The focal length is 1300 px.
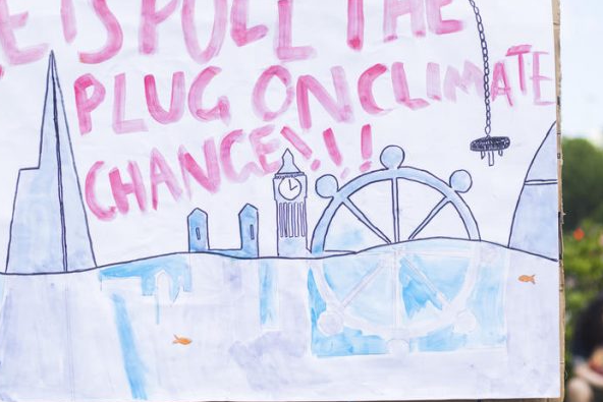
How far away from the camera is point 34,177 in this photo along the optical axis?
2.88 meters

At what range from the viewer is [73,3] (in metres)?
2.90

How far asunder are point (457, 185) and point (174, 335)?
2.39 ft

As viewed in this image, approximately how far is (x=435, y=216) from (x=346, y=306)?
11.5 inches

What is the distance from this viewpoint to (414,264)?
297 cm

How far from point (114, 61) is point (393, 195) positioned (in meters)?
0.70

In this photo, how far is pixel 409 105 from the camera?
117 inches

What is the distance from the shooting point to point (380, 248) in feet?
9.75

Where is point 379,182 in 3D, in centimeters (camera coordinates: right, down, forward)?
(18, -4, 297)

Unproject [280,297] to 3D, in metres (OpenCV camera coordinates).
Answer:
(-0.05, 0.22, 2.93)

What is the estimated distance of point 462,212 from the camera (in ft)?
9.84

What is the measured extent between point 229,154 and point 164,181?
16cm

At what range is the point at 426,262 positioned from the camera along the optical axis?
2977 mm

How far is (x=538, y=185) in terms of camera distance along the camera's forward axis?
3004mm

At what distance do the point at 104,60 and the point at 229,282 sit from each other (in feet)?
1.87

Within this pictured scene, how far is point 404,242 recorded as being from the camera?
2.98 meters

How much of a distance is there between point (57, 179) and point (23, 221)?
4.6 inches

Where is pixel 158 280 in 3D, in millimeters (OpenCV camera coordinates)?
(-318, 177, 2896)
